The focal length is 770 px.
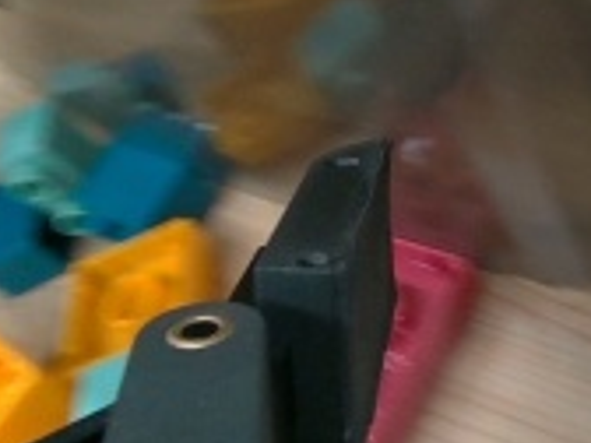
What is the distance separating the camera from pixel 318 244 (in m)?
0.075

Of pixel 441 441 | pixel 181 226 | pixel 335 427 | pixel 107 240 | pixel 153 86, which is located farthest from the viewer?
pixel 107 240

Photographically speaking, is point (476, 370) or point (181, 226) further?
point (181, 226)

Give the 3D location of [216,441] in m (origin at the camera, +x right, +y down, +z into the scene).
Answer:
(-0.005, 0.016, 0.059)

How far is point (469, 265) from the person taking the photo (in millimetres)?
153

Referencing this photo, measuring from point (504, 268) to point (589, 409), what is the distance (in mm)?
32

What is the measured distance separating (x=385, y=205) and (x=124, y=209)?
0.415 ft

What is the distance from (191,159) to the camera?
0.205 metres

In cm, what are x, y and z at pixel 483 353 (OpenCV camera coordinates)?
(3.6, 2.6, 14.6)

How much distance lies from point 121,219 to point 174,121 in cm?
3.7

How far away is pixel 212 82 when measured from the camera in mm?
152

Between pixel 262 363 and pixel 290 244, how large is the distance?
0.044ft

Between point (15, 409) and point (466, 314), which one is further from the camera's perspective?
point (15, 409)

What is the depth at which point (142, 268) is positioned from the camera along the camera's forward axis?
7.78 inches

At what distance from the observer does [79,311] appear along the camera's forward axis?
0.196 metres

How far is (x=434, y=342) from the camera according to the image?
147mm

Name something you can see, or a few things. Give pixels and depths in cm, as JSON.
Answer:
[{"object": "red brick", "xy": [423, 314], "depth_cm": 15.2}]

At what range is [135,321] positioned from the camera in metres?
0.193
